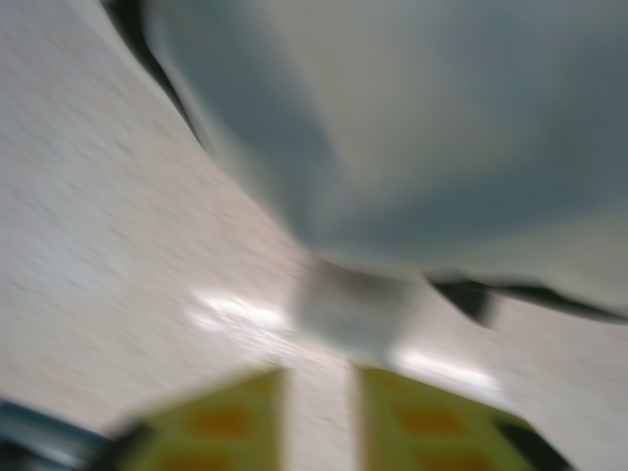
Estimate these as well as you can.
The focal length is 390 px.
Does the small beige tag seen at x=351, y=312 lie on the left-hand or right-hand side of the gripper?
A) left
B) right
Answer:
B)
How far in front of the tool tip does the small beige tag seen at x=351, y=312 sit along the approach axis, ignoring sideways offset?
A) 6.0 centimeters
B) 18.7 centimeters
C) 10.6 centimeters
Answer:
A)
